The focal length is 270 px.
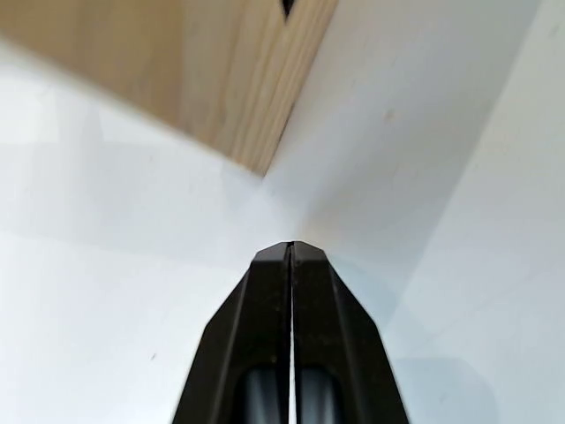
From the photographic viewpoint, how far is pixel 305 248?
8.6cm

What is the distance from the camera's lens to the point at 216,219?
0.374 feet

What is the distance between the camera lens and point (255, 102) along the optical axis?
0.291 ft

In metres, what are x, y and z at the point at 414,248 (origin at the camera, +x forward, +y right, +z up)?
(0.092, 0.043, -0.006)

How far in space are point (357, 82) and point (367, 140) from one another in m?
0.022

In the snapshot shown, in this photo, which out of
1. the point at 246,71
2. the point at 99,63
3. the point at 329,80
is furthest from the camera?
the point at 329,80

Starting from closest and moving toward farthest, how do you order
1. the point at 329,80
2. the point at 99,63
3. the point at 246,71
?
the point at 99,63 < the point at 246,71 < the point at 329,80

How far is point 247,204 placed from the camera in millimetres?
110

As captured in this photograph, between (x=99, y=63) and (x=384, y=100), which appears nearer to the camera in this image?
(x=99, y=63)

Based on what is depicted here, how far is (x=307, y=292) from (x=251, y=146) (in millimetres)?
57

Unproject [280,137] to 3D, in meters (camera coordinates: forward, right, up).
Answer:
(0.108, -0.003, 0.038)

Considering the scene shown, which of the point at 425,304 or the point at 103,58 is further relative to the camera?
the point at 425,304

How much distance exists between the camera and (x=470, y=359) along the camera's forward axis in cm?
8.8

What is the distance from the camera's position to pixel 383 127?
9.6cm

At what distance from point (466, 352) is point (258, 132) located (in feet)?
0.338

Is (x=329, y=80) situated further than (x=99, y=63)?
Yes

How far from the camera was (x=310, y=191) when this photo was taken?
103mm

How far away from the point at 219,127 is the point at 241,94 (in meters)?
0.013

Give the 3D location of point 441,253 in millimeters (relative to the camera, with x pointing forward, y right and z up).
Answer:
(90, 52, -7)

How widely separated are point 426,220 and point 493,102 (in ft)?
0.142

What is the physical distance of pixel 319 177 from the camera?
0.336 ft

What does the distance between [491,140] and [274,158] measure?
0.244 ft

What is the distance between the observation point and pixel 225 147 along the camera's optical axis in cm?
8.6
